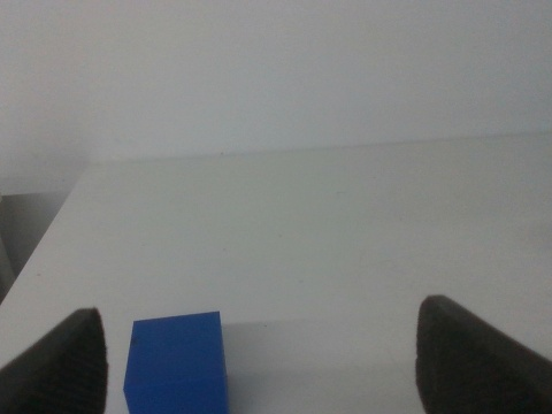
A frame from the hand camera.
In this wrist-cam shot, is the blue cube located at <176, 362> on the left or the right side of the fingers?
left
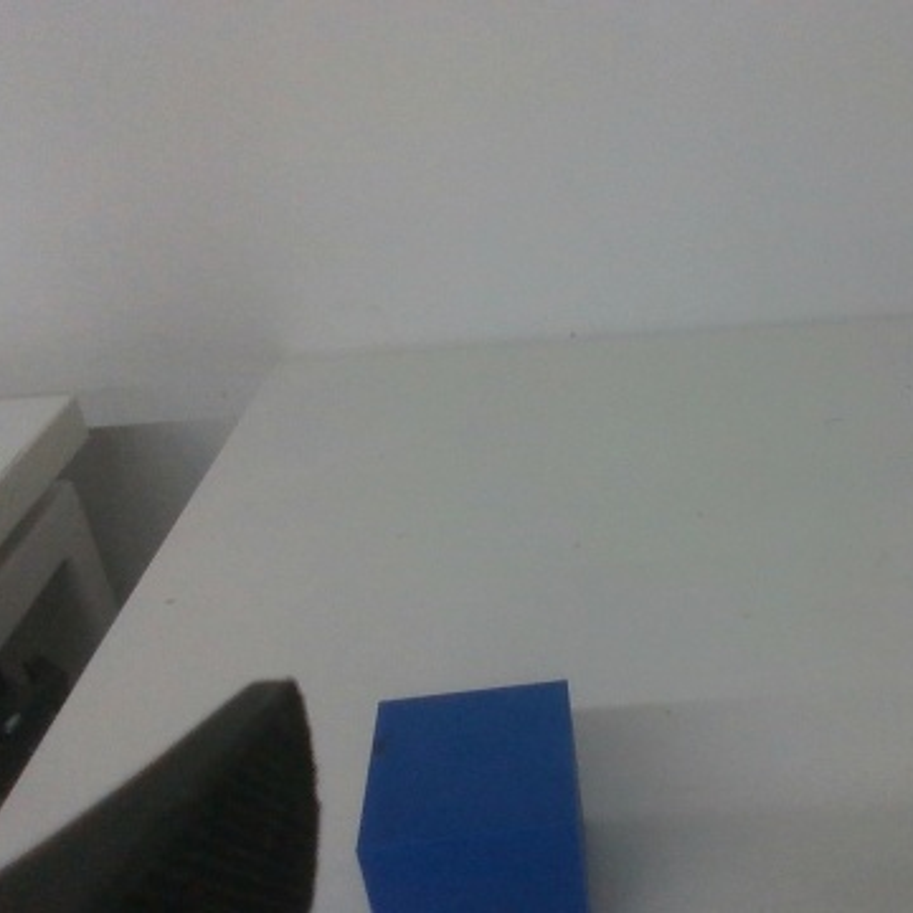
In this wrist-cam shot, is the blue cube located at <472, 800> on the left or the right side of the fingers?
left
